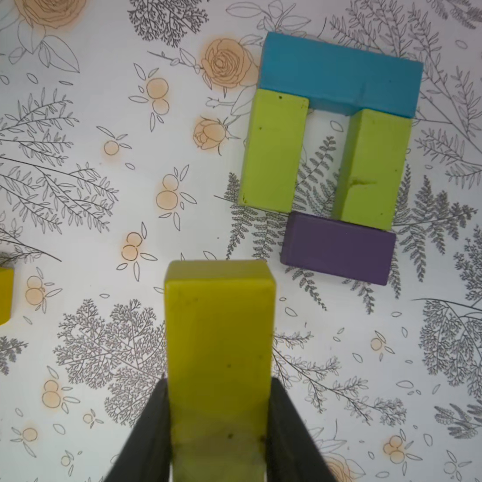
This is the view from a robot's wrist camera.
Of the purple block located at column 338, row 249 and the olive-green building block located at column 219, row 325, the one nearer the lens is the olive-green building block.
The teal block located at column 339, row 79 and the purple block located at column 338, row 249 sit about 8.8 centimeters from each other.
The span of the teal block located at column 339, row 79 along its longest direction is 8.9 centimeters.
